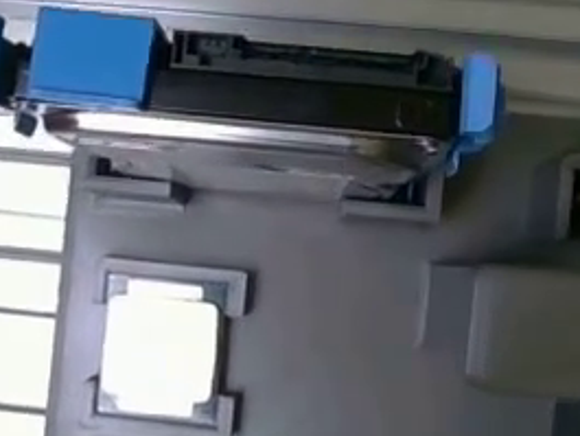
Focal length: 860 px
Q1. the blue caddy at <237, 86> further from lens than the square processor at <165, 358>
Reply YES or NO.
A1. NO

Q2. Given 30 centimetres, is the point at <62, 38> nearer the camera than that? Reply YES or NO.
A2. YES

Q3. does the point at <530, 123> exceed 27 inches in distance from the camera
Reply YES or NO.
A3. NO

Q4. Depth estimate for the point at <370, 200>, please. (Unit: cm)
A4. Its depth is about 29.5 centimetres.

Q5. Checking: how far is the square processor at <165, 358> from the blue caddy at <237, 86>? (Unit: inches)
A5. 6.1 inches

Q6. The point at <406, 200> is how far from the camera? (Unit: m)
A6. About 0.305 metres from the camera.

